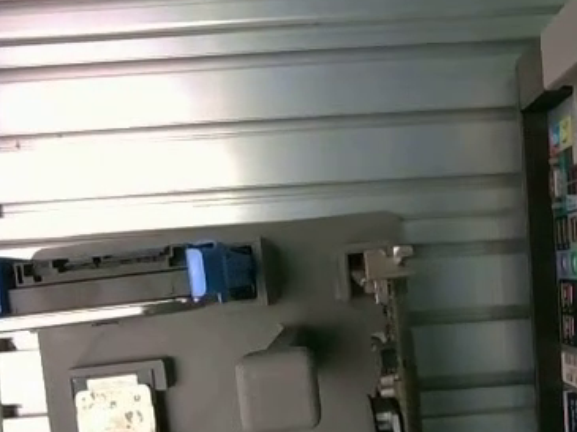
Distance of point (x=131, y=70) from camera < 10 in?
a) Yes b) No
b
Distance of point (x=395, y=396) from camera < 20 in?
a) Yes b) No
a
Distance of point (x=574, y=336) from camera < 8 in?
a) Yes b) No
b
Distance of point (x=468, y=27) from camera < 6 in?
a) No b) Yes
a
